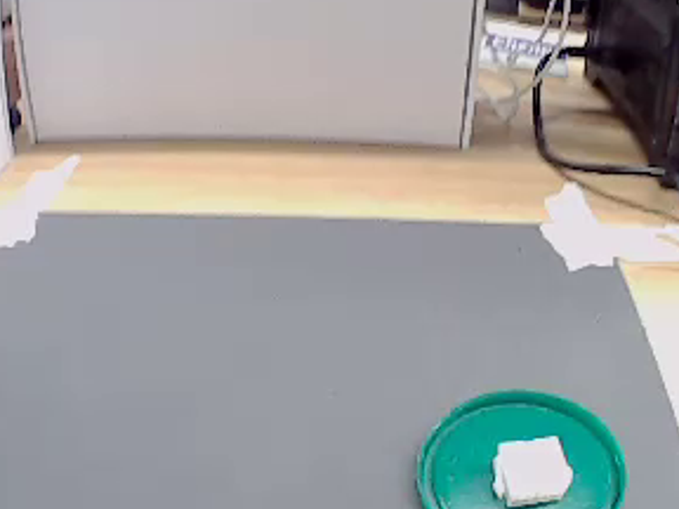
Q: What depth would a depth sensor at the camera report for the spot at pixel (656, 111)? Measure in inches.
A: Approx. 16.7 inches
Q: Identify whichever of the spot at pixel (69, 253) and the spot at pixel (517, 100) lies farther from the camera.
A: The spot at pixel (517, 100)
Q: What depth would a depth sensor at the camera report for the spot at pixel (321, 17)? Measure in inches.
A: Approx. 16.1 inches
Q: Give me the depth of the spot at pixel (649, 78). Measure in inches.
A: Approx. 17.0 inches
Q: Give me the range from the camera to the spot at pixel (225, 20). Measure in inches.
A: Approx. 16.2 inches
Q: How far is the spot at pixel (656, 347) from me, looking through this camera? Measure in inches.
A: Approx. 11.8 inches
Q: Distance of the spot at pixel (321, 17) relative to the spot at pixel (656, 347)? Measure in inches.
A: Approx. 11.2 inches
